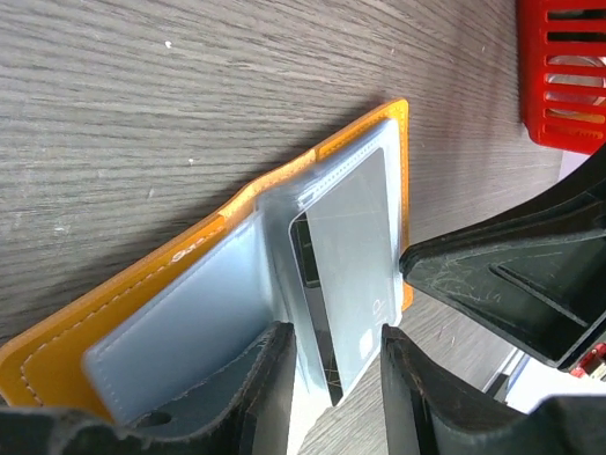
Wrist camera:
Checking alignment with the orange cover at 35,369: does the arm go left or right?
left
